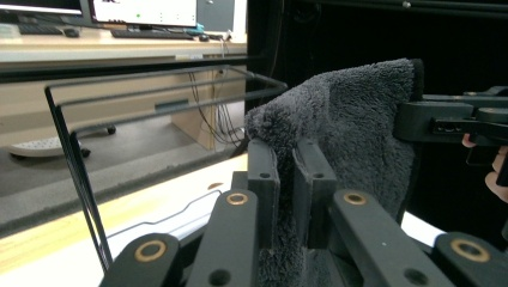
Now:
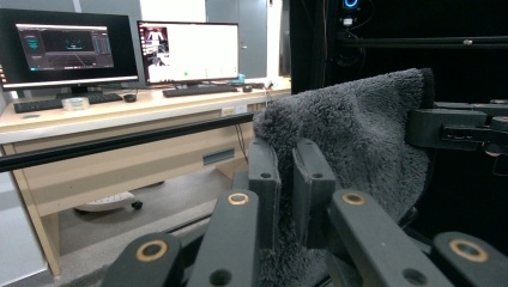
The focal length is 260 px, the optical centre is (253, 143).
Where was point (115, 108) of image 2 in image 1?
[53, 41]
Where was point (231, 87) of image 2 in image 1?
[187, 36]
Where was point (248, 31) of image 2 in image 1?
out of view
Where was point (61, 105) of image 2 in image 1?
out of view
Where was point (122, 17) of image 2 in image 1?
out of view
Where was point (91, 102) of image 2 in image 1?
[23, 32]
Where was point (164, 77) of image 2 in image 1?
[113, 16]
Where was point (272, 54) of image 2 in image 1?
[239, 13]
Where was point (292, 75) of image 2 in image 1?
[249, 28]
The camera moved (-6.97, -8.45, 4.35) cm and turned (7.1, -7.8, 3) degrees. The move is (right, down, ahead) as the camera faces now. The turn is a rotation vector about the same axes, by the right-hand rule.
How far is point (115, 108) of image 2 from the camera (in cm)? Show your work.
In image 1: (53, 41)
Lens distortion: small
Corrected for the turn = (53, 41) rotated by (-7.1, 7.8, -3) degrees = (106, 92)
Parallax in y = 92 - 108 = -16 px
Pixels from centre = 92 - 143 = -51 px
Depth = (focal length · move down - pixels from centre · move ahead) / parallax = (260 · (-8.45) - (-51) · 4.35) / (-16) = (-2197 - (-221.85)) / (-16) = -1975.15 / (-16) = 123.4 cm
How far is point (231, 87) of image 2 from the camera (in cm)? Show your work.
In image 1: (187, 36)
Lens distortion: small
Corrected for the turn = (187, 36) rotated by (-7.1, 7.8, -3) degrees = (221, 77)
Parallax in x = 221 - 231 = -10 px
Pixels from centre = 221 - 253 = -32 px
Depth = (focal length · move right - pixels from centre · move ahead) / parallax = (260 · (-6.97) - (-32) · 4.35) / (-10) = (-1812.2 - (-139.2)) / (-10) = -1673 / (-10) = 167.3 cm
